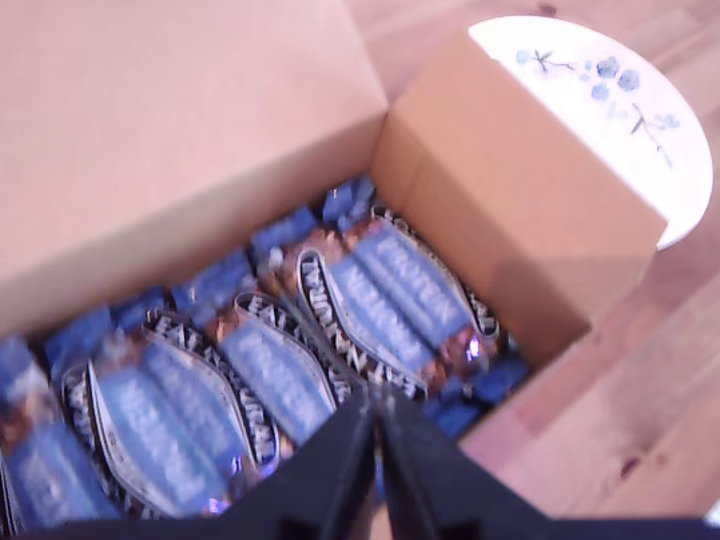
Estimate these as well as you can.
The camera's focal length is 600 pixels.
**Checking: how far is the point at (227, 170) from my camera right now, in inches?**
~10.1in

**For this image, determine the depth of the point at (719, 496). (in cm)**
~32.8cm

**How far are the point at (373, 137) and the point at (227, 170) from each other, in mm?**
~84mm

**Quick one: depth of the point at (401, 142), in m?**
~0.298m

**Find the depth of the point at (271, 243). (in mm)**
~307mm

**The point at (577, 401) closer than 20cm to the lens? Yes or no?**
no

